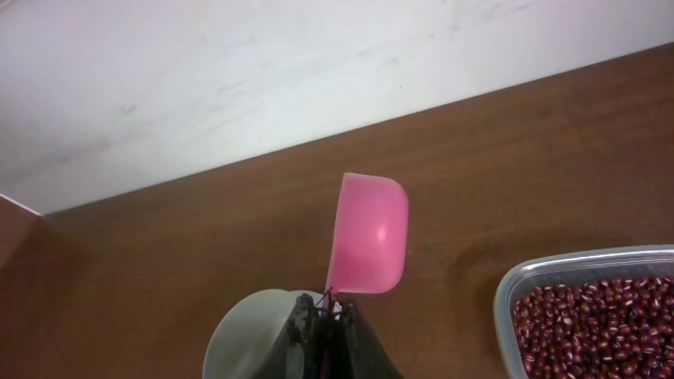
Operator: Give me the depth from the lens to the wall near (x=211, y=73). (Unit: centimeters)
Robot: 52.8
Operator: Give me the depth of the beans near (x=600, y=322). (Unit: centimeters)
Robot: 25.6
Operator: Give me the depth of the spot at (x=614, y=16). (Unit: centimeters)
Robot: 42.1
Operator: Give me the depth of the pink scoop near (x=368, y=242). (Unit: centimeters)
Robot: 10.0
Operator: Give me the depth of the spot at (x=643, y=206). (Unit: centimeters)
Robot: 33.5
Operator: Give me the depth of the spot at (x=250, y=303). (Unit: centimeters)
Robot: 35.2
